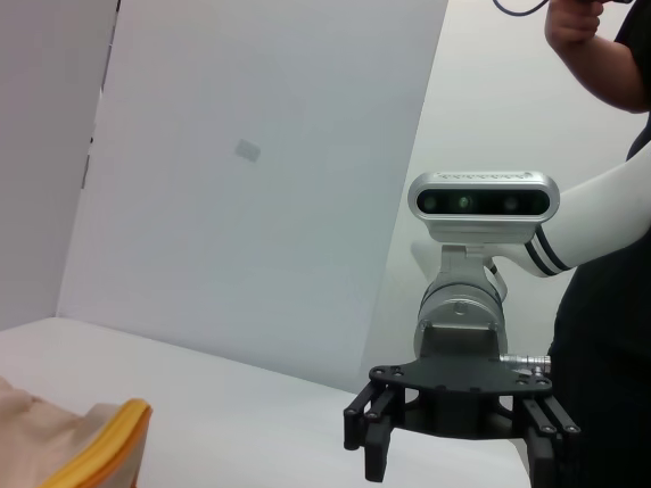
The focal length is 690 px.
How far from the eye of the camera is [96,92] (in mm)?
881

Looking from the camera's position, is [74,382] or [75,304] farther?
[75,304]

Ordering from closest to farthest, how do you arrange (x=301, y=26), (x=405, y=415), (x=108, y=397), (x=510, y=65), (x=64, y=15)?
1. (x=405, y=415)
2. (x=108, y=397)
3. (x=64, y=15)
4. (x=301, y=26)
5. (x=510, y=65)

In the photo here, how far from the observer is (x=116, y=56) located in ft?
2.918

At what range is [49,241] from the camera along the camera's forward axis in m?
0.853

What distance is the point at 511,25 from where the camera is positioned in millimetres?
1430

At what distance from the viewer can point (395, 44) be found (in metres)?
0.852

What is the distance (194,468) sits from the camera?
0.561m

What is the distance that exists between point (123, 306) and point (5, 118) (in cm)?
29.1

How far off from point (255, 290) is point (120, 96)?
30.3 centimetres

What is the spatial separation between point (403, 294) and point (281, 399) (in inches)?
27.58

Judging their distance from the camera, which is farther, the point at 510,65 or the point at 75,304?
the point at 510,65

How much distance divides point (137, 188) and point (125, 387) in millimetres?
292

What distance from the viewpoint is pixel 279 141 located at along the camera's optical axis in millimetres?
871

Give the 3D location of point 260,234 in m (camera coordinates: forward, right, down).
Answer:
(0.880, -0.083, -0.012)

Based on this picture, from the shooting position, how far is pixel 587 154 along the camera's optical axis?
4.669 feet

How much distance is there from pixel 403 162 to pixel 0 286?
487 millimetres

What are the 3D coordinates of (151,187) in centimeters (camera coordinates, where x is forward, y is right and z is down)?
(89.3, -22.3, -7.3)

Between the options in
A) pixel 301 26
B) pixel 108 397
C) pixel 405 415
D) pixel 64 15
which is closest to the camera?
pixel 405 415

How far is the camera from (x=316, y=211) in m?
0.870

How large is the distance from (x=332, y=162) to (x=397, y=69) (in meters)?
0.137

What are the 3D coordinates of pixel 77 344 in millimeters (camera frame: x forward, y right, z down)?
(812, -288, 117)
